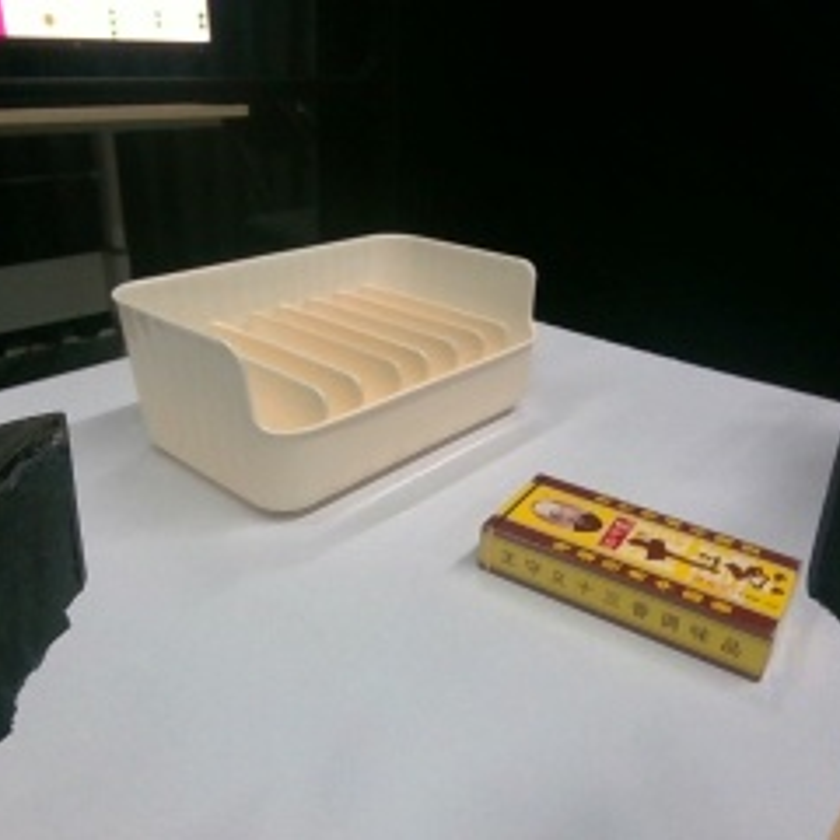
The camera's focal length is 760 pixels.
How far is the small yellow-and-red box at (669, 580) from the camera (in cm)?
29.2
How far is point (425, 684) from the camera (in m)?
0.279
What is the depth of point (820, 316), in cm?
102.3
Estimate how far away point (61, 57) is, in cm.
166.4
